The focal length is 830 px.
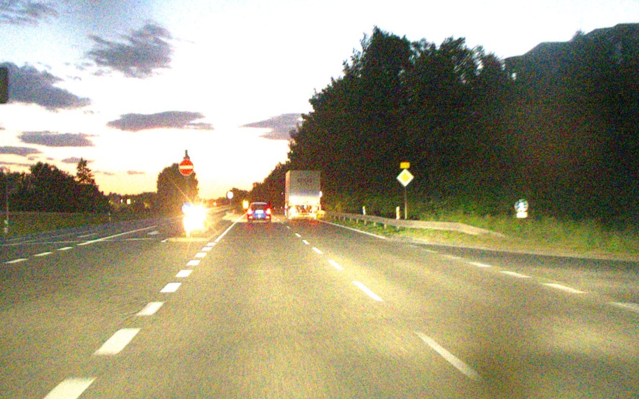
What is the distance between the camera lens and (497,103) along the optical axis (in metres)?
37.4

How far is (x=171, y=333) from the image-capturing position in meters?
10.4

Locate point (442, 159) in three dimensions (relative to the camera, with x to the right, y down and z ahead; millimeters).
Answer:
(6520, -2015, 44527)

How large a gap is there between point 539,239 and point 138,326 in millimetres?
20158

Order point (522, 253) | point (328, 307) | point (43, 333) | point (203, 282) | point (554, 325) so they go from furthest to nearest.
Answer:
point (522, 253) → point (203, 282) → point (328, 307) → point (554, 325) → point (43, 333)

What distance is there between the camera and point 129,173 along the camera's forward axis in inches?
1258

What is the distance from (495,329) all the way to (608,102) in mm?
40071

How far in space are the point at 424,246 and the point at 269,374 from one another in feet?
81.2

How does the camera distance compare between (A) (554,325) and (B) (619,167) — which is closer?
(A) (554,325)

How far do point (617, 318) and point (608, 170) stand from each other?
3672 cm

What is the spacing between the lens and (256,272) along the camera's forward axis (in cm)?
1959

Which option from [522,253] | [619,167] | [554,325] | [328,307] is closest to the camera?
[554,325]

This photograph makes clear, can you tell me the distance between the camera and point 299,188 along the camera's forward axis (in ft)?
221

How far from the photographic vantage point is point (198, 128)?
32.2 metres

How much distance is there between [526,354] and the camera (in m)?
9.21

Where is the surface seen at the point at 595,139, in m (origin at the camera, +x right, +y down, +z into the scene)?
(15.48, -3.25, 47.76)

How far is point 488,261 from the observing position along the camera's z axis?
962 inches

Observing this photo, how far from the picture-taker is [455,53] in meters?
41.3

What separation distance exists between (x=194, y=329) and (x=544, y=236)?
66.9ft

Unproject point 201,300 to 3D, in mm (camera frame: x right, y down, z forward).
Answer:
(-2004, 1627, 14034)

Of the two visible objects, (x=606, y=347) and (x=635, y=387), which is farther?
(x=606, y=347)

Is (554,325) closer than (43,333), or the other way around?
(43,333)

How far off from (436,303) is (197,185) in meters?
19.9
